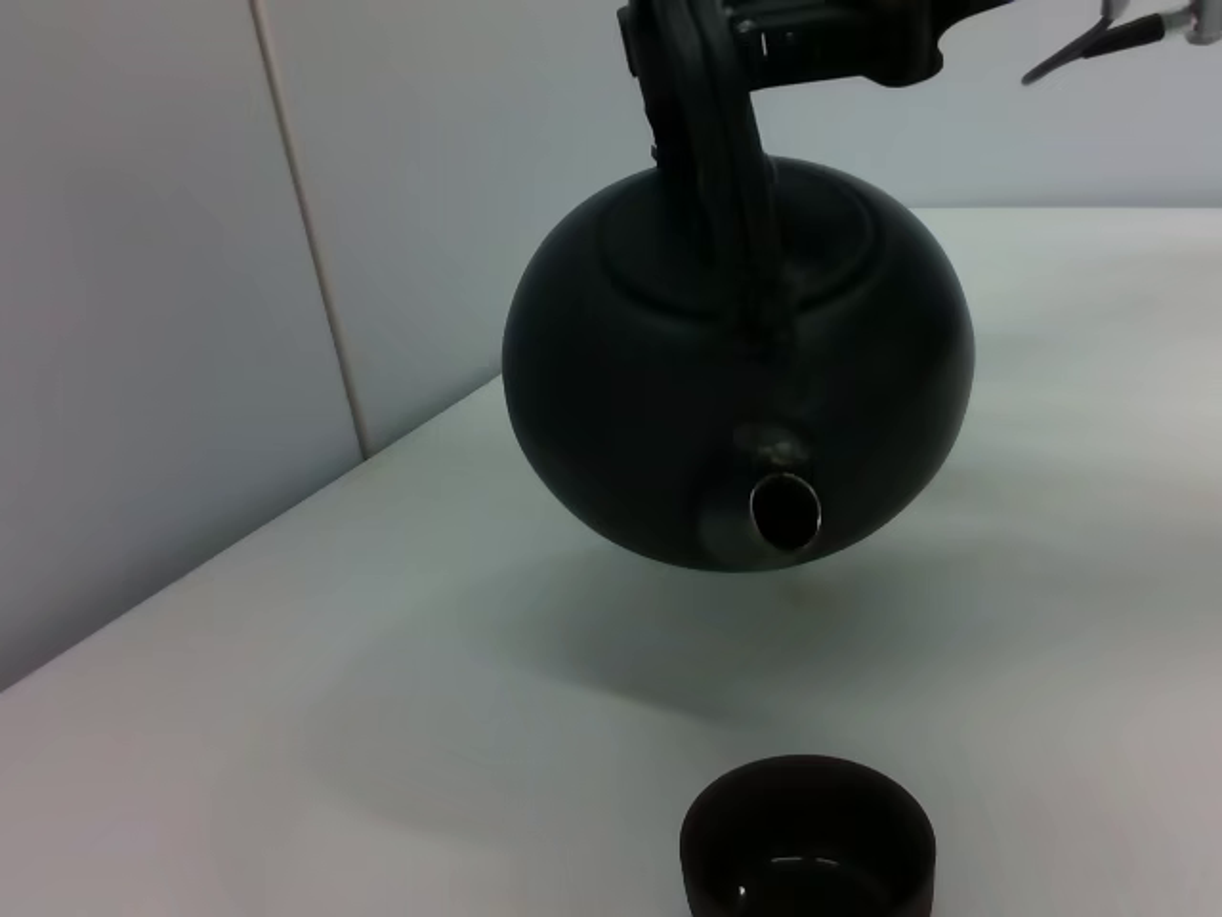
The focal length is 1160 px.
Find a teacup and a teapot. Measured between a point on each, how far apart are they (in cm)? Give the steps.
Teacup: pixel (812, 841), depth ≈ 25.9 cm
Teapot: pixel (745, 365), depth ≈ 25.5 cm
Difference in the image plane ≈ 10.6 cm
Depth difference = 25.9 − 25.5 = 0.4 cm
Straight-line distance = √(difference in the image plane² + depth difference²) = √(10.6² + 0.4²) = 10.6 cm
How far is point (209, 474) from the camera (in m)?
0.460
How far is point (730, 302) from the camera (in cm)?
25.5
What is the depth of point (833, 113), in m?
0.755
